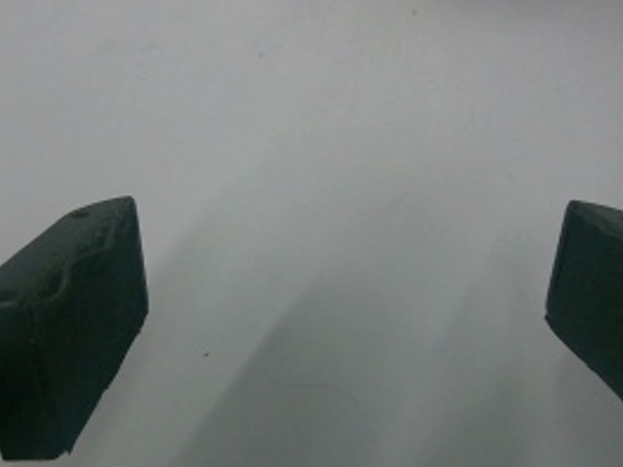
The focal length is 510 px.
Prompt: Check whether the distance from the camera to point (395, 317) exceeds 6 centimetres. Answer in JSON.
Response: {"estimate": true}

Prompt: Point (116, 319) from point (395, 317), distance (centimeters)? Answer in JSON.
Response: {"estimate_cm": 6.5}

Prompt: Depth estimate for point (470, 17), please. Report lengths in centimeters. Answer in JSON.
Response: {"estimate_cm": 17.0}

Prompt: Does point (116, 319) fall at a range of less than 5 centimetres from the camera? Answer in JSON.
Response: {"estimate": false}

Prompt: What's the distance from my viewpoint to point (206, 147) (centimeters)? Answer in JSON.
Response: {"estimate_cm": 15.7}

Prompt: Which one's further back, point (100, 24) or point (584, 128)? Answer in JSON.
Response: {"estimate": "point (100, 24)"}

